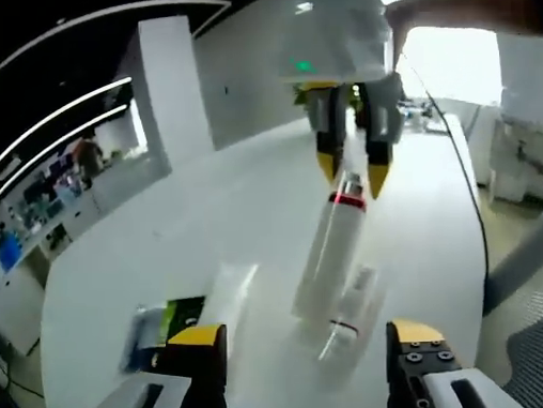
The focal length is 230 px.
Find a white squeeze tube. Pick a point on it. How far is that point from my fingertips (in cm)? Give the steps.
Where the fingertips would meet: pixel (293, 315), depth ≈ 12.4 cm
White squeeze tube: pixel (332, 251), depth ≈ 19.6 cm
Forward = object depth − fingertip depth = 19.6 − 12.4 = 7.2 cm
Right of the fingertips ≈ 3.3 cm
Down from the fingertips ≈ -3.0 cm
Distance = √(forward² + right² + down²) = √(7.2² + 3.3² + (-3.0)²) = 8.5 cm
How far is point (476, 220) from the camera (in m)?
0.300
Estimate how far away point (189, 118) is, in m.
2.249
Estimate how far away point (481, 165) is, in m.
1.570
